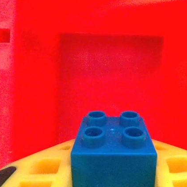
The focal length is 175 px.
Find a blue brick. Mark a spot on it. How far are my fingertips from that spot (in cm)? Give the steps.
Where the fingertips would meet: at (109, 148), depth ~ 9.3 cm
Blue brick: at (113, 151), depth ~ 6.2 cm
Forward = object depth - fingertip depth = 6.2 - 9.3 = -3.1 cm
Right of the fingertips ~ 0.1 cm
Down from the fingertips ~ -1.1 cm
Straight-line distance = sqrt(forward**2 + right**2 + down**2) = sqrt((-3.1)**2 + 0.1**2 + (-1.1)**2) = 3.3 cm
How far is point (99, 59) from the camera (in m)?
0.162
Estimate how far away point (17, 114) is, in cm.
9.0
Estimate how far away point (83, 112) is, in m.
0.163
